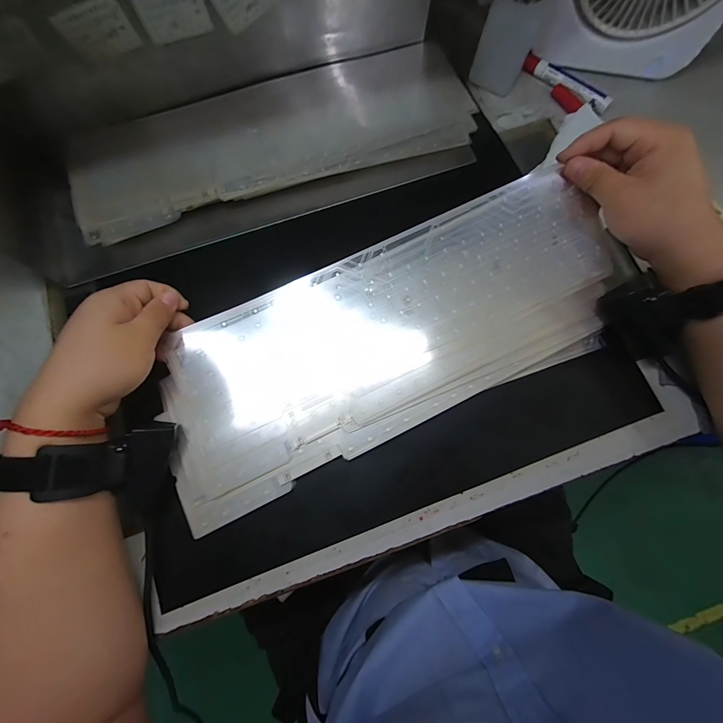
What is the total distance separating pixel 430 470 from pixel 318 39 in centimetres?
48.1

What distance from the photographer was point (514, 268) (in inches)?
12.36

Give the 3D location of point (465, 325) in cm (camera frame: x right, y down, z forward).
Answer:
(9.9, -3.5, 31.2)

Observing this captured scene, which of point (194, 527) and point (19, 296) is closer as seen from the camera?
point (194, 527)

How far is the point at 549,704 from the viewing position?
23.1cm

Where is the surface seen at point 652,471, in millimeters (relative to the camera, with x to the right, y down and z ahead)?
(982, 369, 1102)

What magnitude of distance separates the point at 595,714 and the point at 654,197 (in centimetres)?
36.6

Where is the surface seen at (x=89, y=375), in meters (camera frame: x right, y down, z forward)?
(-0.197, 0.010, 0.238)

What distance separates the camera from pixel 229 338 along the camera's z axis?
0.985 feet

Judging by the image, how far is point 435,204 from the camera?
54.5 centimetres

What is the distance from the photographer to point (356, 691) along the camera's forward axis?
0.976 ft

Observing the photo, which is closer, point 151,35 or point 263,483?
point 263,483

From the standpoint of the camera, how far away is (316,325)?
1.002 feet

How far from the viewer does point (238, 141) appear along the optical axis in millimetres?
358

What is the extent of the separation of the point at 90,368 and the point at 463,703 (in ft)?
1.21

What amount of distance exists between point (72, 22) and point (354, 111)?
0.864 ft

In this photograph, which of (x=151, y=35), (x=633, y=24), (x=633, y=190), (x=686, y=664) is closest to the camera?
(x=686, y=664)

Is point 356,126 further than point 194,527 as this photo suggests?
Yes

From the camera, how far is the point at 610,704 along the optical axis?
0.21 metres

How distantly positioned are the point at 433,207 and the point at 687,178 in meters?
0.35

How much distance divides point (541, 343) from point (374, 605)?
14.36 inches

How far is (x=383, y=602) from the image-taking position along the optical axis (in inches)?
15.55

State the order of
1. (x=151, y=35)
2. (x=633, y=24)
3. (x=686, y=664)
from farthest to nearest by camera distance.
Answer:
(x=633, y=24) → (x=151, y=35) → (x=686, y=664)
